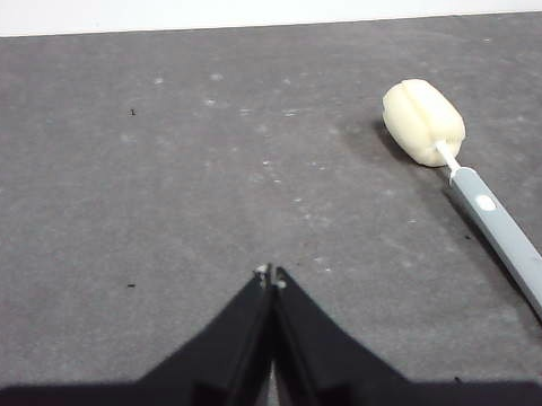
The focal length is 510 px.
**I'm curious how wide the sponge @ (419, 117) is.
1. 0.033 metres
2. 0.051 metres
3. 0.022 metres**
2

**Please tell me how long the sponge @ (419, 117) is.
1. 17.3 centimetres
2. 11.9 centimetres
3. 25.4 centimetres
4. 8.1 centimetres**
4

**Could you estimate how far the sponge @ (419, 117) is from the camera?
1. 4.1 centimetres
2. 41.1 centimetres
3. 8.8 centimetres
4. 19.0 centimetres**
2

